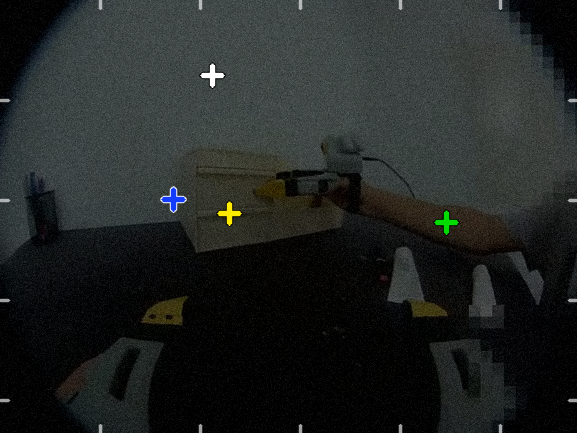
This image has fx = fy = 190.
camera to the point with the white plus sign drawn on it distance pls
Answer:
14.1 inches
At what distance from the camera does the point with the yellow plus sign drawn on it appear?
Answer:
10.7 inches
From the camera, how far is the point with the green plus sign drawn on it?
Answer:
9.9 inches
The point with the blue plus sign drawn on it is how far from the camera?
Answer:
15.2 inches
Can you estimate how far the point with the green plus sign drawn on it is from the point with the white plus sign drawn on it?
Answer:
24.0 inches
